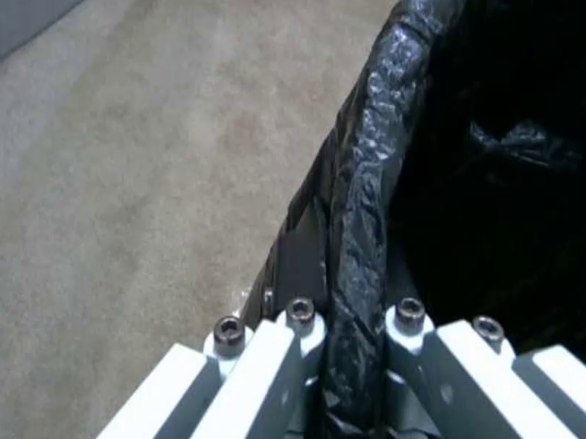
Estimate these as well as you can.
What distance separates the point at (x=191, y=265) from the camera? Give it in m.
0.527 m
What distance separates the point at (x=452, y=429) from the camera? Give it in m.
0.079 m
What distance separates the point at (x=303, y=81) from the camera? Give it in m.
0.877 m
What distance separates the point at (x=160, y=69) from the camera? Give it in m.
0.740 m
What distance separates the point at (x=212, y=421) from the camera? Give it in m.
0.068 m
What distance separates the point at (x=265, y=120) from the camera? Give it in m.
0.752 m
